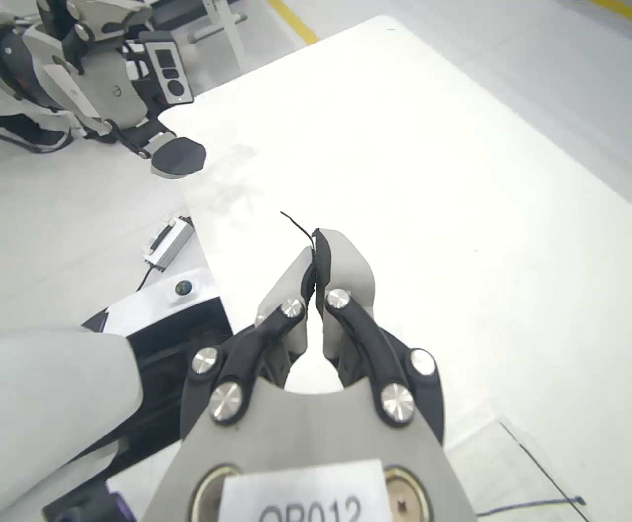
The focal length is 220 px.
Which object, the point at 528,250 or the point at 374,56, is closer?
the point at 528,250

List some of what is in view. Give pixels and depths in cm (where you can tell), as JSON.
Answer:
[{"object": "white bench", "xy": [419, 172], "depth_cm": 36.0}, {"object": "small grey box", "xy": [164, 243], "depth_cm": 87.3}, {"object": "zip tie", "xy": [296, 225]}]

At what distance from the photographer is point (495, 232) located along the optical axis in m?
0.321

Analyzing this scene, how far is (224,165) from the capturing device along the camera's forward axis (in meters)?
0.408

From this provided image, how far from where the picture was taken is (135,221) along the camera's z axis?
3.582 feet

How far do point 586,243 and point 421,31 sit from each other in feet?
5.136

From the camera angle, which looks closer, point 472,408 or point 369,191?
point 472,408

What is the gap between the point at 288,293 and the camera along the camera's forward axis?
0.094 metres

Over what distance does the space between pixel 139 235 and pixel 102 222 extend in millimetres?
251

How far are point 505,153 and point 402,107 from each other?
0.190 meters

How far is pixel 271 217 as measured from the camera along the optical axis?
0.366 meters

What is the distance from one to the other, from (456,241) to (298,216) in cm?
24.5

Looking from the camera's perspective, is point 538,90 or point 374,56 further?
point 538,90

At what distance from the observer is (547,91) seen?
1.048 m

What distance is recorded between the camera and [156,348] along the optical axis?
24.99 inches

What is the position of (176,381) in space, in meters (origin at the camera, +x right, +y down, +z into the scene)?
(-0.425, 0.373, 0.603)

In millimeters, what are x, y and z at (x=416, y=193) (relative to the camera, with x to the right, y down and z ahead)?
(136, -83, 351)

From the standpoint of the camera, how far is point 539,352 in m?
0.270
